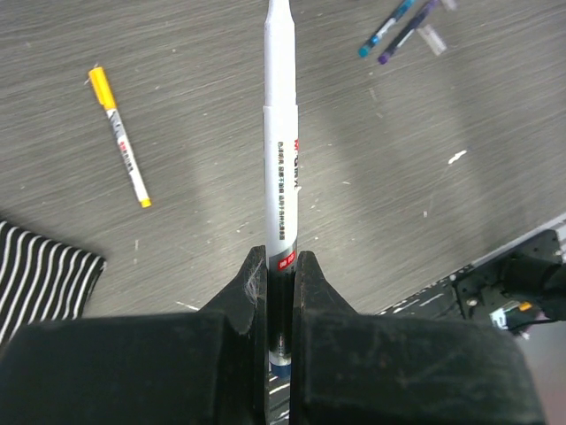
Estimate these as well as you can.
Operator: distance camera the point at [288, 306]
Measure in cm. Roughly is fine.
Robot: 12 cm.
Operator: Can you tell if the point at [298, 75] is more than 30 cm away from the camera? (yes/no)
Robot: Yes.
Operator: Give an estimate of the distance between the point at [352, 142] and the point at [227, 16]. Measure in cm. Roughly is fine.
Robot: 20 cm.
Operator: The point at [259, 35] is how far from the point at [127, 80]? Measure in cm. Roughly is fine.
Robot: 15 cm.
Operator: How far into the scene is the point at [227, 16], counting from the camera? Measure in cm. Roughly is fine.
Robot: 37 cm.
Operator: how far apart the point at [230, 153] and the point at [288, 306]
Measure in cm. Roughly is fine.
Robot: 29 cm.
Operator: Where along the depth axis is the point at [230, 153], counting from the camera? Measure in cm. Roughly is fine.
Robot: 38 cm.
